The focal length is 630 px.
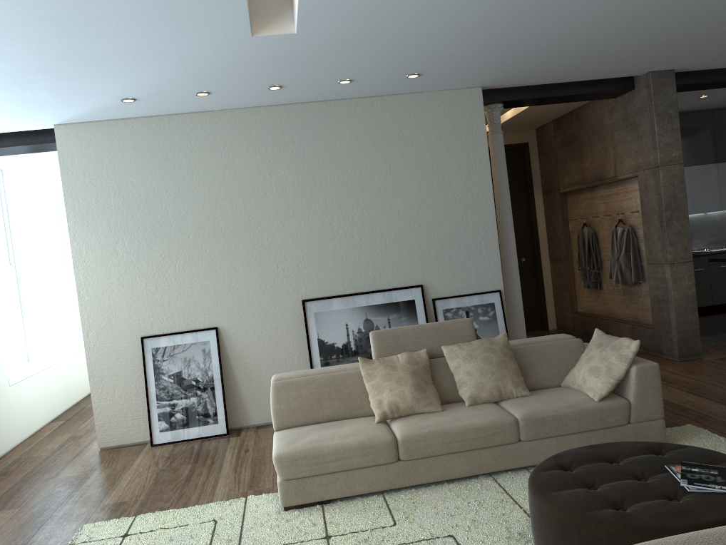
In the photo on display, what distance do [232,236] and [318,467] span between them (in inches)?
108

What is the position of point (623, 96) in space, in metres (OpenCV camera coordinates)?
(2.87, -1.93, 6.95)

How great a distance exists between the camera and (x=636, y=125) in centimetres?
678

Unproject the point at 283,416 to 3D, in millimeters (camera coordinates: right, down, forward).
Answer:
(-550, 999, 4374)

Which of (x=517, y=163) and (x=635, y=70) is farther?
(x=517, y=163)

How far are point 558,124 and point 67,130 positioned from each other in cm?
609

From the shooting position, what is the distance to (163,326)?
5.89m

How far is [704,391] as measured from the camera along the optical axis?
5388mm

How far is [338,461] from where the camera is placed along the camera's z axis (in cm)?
389

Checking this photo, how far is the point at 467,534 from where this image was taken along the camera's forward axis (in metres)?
3.30

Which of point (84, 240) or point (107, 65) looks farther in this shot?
point (84, 240)

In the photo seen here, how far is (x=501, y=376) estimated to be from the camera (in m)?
4.43

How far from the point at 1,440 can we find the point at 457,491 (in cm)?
461

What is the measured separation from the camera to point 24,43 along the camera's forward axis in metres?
3.73

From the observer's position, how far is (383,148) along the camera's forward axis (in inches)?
240

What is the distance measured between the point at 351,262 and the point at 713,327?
5.14 m

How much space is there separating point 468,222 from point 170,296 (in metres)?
2.94

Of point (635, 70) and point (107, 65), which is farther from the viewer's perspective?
point (635, 70)

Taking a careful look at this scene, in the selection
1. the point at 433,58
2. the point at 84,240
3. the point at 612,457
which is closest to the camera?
the point at 612,457

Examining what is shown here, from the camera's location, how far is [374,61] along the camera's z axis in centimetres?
494

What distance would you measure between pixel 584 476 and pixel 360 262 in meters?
3.43

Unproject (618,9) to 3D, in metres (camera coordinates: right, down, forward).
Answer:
(1.78, -1.82, 4.39)

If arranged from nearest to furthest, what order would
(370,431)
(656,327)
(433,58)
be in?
(370,431), (433,58), (656,327)
